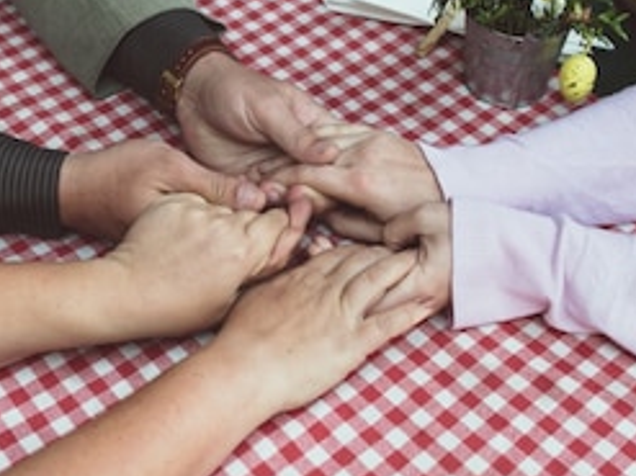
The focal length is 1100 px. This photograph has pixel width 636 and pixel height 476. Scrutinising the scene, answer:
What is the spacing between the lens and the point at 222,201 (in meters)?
1.22

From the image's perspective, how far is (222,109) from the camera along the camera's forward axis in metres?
1.28

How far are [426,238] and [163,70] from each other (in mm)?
399

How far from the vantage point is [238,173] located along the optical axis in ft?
4.28

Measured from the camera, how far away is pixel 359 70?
4.50ft

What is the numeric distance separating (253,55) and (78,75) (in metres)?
0.22

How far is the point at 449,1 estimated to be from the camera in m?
1.31

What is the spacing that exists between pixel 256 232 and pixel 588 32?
466 millimetres

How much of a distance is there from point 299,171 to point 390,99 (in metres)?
0.19

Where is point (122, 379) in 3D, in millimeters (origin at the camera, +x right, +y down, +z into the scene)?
(-184, 133, 1031)

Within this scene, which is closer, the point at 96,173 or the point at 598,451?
the point at 598,451

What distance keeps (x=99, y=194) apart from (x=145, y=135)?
173 millimetres

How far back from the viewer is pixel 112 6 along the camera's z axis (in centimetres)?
134

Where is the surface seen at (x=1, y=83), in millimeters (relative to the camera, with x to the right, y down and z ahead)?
(-392, -191, 1335)

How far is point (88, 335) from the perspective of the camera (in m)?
1.03

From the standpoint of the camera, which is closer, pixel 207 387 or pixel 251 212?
pixel 207 387

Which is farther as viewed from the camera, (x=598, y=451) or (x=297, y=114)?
(x=297, y=114)

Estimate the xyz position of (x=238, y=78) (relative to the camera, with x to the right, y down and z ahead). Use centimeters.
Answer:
(-9, -19, 128)

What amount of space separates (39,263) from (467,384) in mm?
432

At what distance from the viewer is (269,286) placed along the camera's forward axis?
110cm

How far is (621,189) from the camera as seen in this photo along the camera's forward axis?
1215 millimetres
